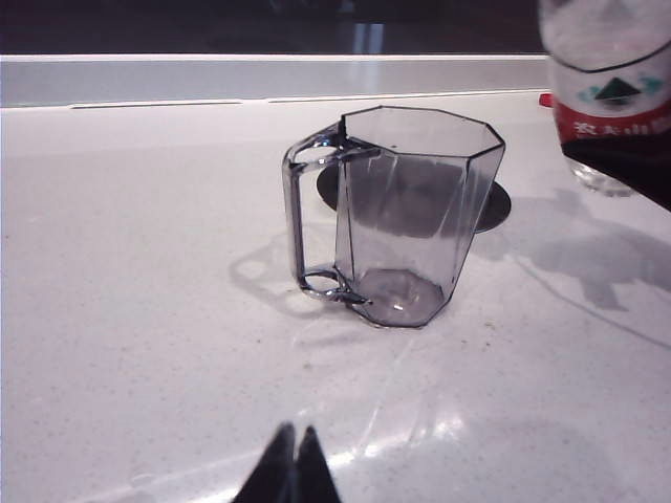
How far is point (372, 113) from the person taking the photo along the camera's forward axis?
0.822ft

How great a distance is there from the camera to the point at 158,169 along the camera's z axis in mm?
422

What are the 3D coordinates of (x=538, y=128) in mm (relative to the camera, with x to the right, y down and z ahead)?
(248, -159, 611)

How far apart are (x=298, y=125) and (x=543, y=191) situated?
280 mm

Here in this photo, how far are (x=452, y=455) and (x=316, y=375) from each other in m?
0.070

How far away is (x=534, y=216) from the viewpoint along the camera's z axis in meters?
0.392

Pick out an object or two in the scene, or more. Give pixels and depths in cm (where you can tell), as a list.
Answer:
- mug (413, 209): 21.8 cm
- bottle (608, 94)

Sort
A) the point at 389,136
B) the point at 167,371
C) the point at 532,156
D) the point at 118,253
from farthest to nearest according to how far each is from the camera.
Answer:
the point at 532,156 > the point at 118,253 > the point at 389,136 > the point at 167,371

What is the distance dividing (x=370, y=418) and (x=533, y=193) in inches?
11.91

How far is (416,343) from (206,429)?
0.369ft

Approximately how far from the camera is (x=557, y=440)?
20.6cm

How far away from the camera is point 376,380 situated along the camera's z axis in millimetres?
227

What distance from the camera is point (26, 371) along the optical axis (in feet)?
0.716

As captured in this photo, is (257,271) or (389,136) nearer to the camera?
(389,136)

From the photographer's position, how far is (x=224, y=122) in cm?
54.6

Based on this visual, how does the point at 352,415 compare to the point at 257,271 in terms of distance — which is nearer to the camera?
the point at 352,415

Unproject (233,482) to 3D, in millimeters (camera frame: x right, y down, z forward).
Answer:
(-42, 86, 180)

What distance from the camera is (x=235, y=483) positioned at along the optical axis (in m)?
0.179
